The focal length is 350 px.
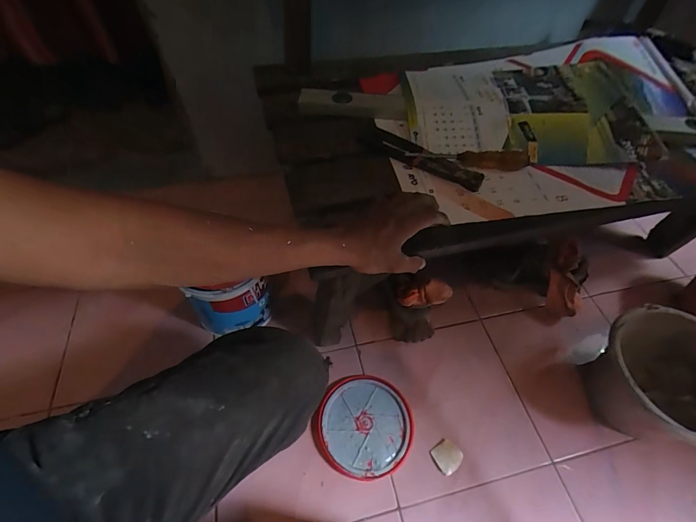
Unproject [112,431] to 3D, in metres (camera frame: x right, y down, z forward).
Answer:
(-0.249, 0.180, 0.366)

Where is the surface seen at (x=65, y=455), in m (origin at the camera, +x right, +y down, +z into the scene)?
(-0.283, 0.195, 0.349)

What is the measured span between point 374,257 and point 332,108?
349 mm

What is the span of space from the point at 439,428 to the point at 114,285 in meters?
0.611

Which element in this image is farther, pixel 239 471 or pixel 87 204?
pixel 239 471

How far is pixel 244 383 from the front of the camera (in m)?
0.416

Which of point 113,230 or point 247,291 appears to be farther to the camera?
point 247,291

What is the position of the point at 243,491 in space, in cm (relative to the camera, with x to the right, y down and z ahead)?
(-17.7, 39.1, 58.9)

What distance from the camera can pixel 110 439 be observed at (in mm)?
361

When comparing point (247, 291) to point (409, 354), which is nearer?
point (247, 291)

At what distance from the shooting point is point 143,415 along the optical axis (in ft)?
1.245

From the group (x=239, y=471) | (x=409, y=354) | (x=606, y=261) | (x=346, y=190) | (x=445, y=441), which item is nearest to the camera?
(x=239, y=471)

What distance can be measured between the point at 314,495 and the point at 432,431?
24.1cm

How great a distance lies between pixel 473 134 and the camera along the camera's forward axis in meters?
0.607

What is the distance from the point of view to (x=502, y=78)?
2.294 feet

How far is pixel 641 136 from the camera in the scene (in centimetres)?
58.6

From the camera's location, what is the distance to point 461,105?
620 mm

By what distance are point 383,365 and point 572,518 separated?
40.8 cm

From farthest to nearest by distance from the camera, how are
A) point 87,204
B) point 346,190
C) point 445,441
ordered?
point 445,441 → point 346,190 → point 87,204

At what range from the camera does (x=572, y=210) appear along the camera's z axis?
51.9 centimetres

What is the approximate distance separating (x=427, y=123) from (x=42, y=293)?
2.902ft

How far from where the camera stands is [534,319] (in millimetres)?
818

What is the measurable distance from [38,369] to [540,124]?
43.15 inches
